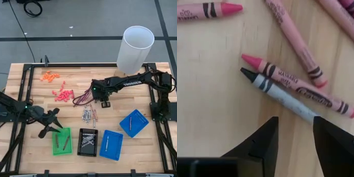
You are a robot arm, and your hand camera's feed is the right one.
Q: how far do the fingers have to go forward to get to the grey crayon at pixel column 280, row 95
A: 1.2 cm ahead.
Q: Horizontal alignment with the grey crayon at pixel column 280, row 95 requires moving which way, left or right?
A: Going by the photo, left.
